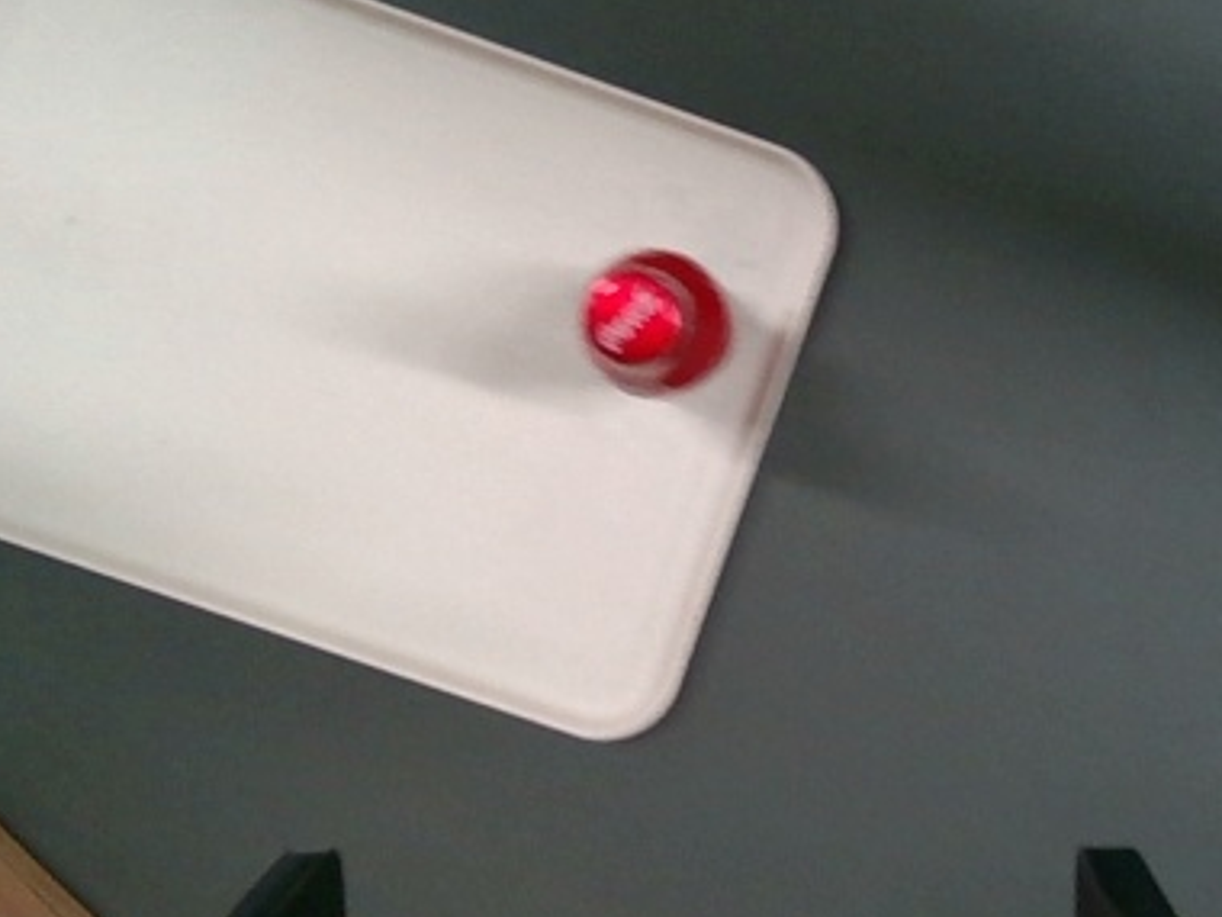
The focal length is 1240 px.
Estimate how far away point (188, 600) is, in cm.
52.9
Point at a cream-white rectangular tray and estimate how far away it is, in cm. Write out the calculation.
Pixel: (233, 255)
Opposite edges: (220, 609), (423, 19)
Apparent size = √((423 - 220)² + (609 - 19)²) = 624 px
Physical size ≈ 26.5 cm
Distance from the camera = focal length × physical size / apparent size = 1240 × 26.5 / 624 = 52.7 cm
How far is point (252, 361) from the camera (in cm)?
52.3
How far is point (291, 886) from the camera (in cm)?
12.9
